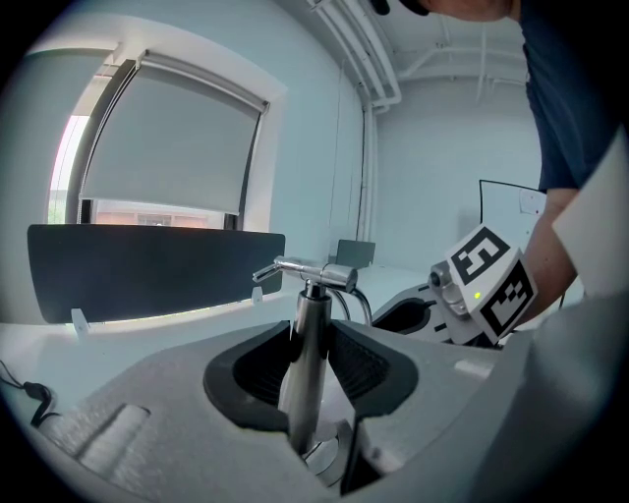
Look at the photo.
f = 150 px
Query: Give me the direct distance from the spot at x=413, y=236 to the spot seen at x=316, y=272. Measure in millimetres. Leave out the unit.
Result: 1675
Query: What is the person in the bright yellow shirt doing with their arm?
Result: The shirt is dark blue, not yellow.
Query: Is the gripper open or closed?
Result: Closed around the metal post
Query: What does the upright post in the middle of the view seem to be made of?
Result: It seems to be made of shiny metal.
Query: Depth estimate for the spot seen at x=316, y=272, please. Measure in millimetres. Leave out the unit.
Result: 96
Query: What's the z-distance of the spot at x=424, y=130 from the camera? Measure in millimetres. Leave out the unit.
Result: 1202
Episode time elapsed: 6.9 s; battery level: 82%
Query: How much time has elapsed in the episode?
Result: The elapsed episode time is 6.9 s.
